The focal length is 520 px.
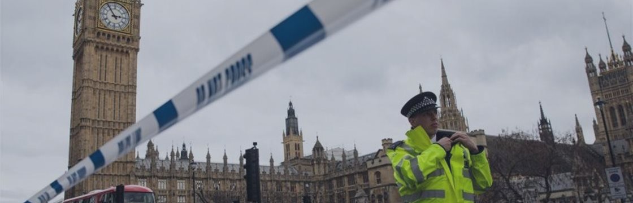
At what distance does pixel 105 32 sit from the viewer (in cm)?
6200

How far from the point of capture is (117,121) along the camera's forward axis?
6034cm

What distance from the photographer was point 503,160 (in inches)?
1748

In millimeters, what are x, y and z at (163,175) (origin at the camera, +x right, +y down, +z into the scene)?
(-18613, 9048, 63094)

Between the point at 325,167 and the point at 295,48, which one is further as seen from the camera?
the point at 325,167

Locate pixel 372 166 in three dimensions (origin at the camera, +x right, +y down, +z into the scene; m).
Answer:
(6.53, 7.66, 60.81)

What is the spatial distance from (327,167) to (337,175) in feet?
16.1

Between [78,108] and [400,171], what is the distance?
216 ft

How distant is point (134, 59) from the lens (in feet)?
207

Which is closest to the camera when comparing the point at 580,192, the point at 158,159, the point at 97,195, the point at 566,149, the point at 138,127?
the point at 138,127

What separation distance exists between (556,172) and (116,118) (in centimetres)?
4704

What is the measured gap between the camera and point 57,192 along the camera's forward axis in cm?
642

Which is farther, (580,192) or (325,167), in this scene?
(325,167)

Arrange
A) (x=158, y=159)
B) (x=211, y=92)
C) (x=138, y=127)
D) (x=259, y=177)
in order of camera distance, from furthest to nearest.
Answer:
1. (x=158, y=159)
2. (x=259, y=177)
3. (x=138, y=127)
4. (x=211, y=92)

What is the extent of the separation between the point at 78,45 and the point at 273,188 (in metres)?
31.5

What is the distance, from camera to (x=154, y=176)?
203 feet

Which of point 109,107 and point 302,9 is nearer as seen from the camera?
point 302,9

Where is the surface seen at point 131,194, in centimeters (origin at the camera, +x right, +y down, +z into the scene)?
(-838, 421, 2347)

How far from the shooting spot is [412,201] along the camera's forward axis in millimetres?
3408

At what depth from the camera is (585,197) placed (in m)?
45.6

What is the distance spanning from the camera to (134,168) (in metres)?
59.7

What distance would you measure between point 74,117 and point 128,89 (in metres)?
8.15

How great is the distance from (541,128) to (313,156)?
34.5 m
